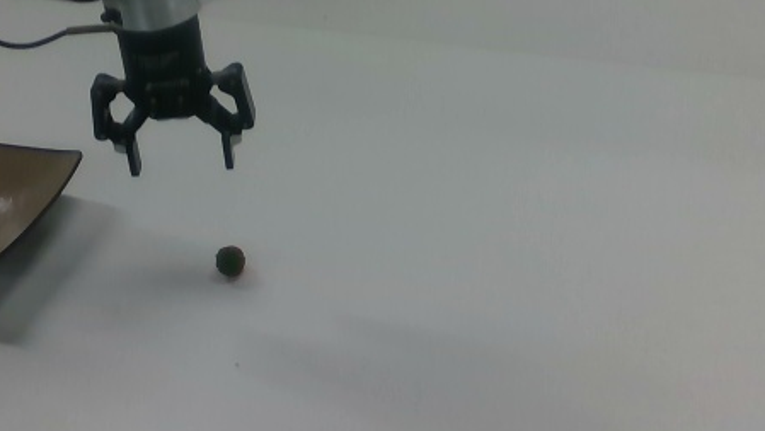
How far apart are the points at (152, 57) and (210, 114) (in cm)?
8.6
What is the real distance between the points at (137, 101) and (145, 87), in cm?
1.7
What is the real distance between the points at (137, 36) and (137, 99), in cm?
7.8
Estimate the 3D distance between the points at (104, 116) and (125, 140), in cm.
3.1
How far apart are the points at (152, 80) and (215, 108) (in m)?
0.078
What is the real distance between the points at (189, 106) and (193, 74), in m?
0.031
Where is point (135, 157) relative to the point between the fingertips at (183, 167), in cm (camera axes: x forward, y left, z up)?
-0.8, 4.5, 1.1
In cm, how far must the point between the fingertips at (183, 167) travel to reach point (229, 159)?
5.1
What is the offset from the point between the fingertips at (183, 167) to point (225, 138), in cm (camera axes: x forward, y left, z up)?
-3.0, -4.3, 3.0
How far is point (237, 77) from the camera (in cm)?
94.3
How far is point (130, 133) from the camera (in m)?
0.974
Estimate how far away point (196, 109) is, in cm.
95.4
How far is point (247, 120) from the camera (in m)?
0.963
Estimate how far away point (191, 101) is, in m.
0.948
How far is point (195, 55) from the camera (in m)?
0.927
